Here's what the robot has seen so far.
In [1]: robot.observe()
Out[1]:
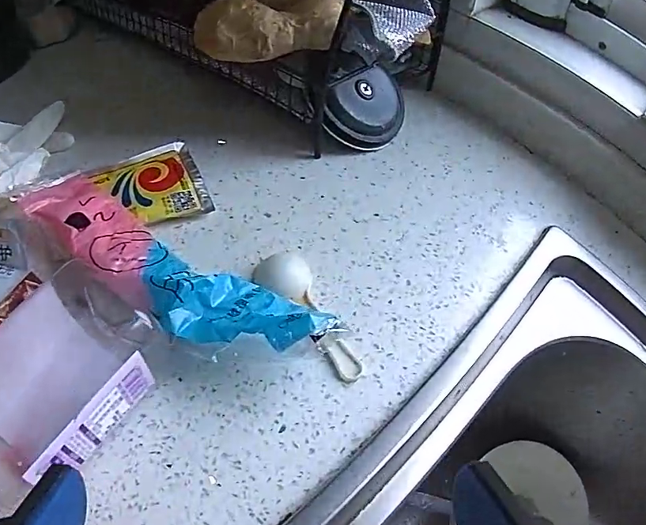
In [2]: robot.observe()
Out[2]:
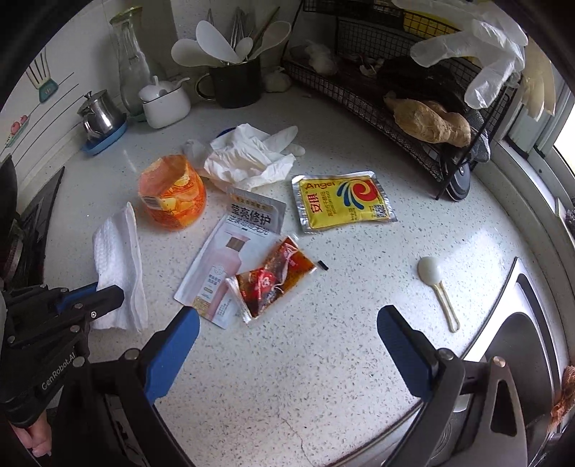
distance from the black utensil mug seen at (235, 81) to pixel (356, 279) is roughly 34.4 centimeters
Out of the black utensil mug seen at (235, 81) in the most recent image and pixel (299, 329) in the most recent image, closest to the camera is pixel (299, 329) in the most recent image.
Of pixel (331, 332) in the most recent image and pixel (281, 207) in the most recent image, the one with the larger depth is pixel (281, 207) in the most recent image.
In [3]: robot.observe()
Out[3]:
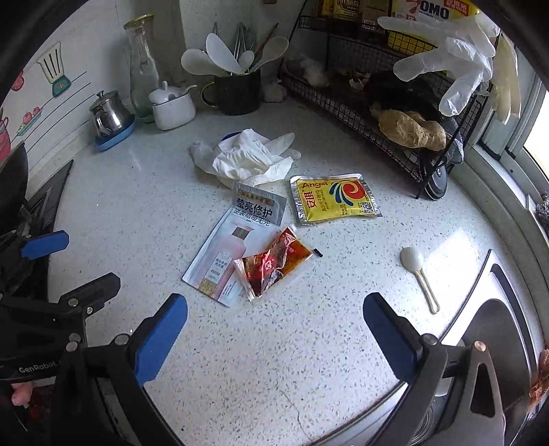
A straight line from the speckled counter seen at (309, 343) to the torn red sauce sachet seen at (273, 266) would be 7.6 centimeters long.
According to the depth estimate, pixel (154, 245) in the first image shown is 24.9 centimeters from the camera.
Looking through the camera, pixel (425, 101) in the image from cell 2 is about 18.3 centimeters away.
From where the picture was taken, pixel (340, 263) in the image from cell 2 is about 19.1 centimeters away.
